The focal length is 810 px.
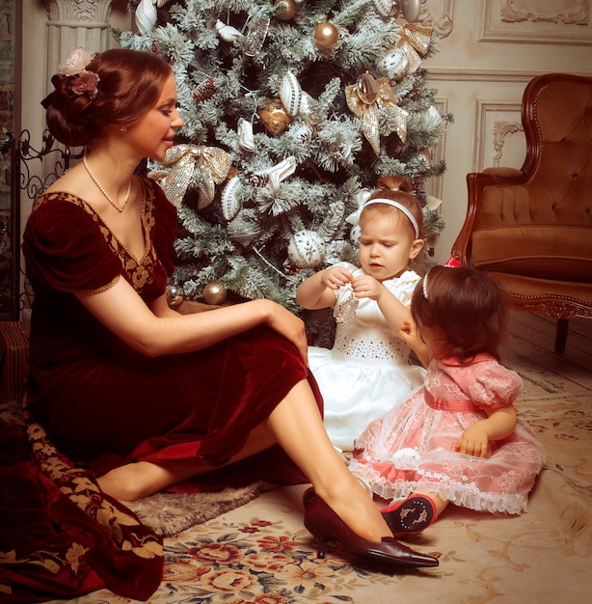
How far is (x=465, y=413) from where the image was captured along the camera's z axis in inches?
80.3

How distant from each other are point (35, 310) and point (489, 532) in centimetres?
116

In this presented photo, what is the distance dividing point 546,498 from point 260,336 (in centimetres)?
85

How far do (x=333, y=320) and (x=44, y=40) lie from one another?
1671 mm

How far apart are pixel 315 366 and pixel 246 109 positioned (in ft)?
3.50

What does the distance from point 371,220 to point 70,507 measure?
1.16m

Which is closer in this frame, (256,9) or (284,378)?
(284,378)

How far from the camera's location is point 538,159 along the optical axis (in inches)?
157

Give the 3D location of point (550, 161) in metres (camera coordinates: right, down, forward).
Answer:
(1.26, -0.70, 4.01)

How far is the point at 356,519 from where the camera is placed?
160 centimetres

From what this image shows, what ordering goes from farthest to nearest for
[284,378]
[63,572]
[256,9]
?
1. [256,9]
2. [284,378]
3. [63,572]

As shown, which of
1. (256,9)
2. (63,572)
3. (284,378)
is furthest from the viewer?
(256,9)

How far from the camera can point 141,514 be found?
1.77 metres

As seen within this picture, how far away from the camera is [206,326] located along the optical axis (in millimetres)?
1744

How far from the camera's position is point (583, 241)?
3250 millimetres

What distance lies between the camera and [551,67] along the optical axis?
15.7 feet

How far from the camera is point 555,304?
3182 millimetres

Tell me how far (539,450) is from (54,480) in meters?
1.18

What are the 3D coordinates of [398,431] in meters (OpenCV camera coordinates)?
(0.27, 0.34, 2.11)

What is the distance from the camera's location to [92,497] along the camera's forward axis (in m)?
1.71

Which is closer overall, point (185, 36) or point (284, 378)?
point (284, 378)

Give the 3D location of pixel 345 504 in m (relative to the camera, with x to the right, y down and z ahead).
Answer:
(0.10, 0.41, 1.63)

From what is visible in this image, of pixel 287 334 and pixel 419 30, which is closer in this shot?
pixel 287 334
